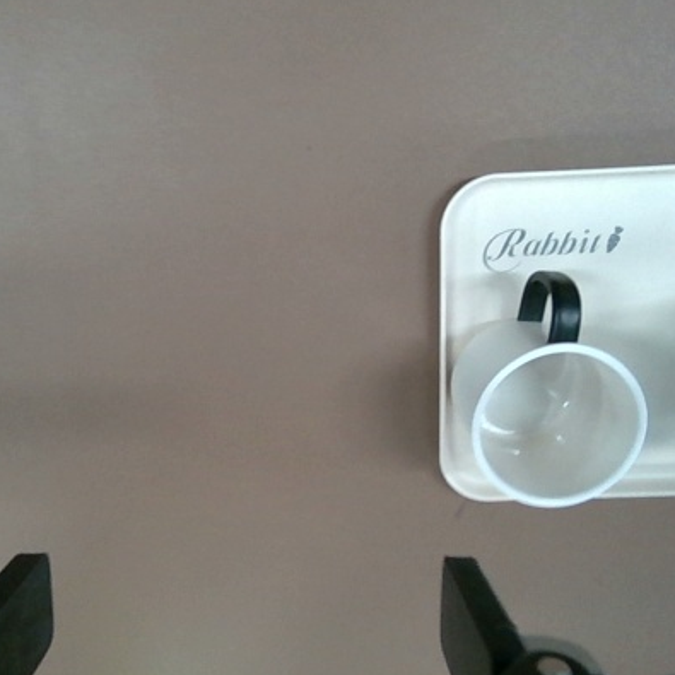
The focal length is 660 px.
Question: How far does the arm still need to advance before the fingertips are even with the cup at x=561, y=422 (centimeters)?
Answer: Approx. 28.4 centimetres.

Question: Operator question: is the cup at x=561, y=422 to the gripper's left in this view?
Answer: No.

